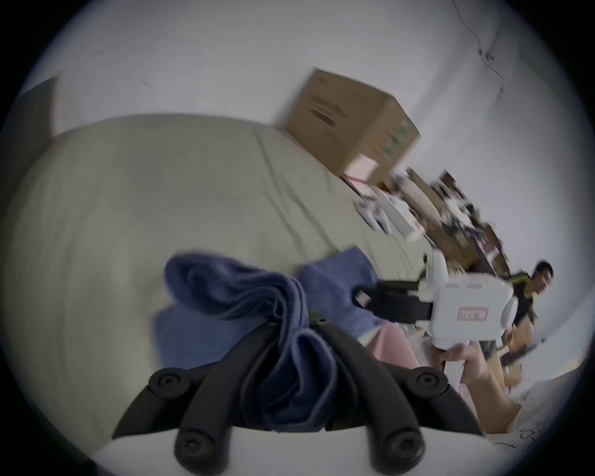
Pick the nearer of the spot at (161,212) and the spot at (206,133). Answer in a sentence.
From the camera's viewpoint, the closer of the spot at (161,212) and the spot at (206,133) is the spot at (161,212).
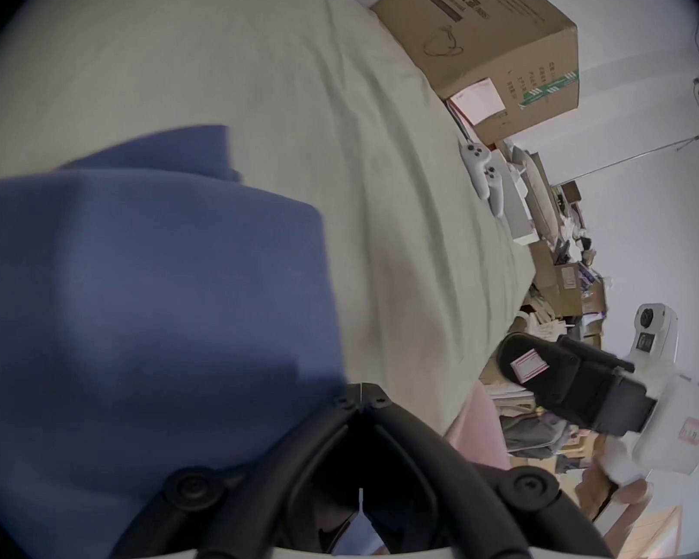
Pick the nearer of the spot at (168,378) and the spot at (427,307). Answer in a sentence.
From the camera's viewpoint, the closer of the spot at (168,378) and the spot at (427,307) is the spot at (168,378).
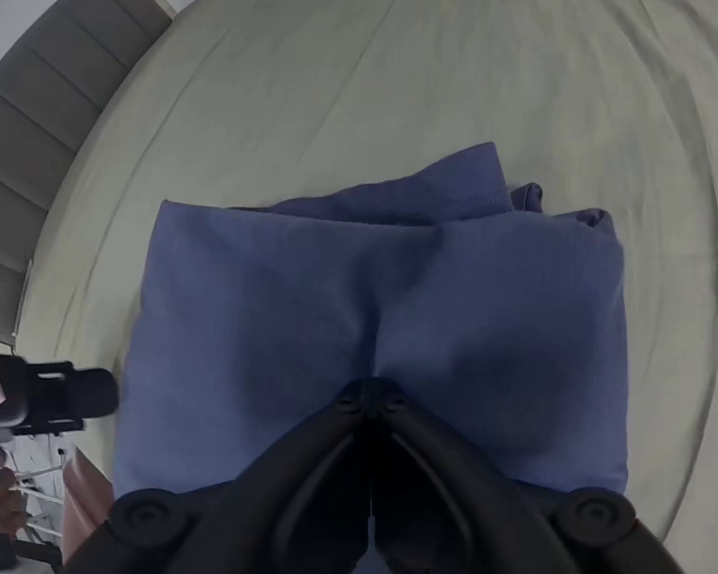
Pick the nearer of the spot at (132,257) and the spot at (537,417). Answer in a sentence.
From the camera's viewpoint, the closer of the spot at (132,257) and the spot at (537,417) is the spot at (537,417).
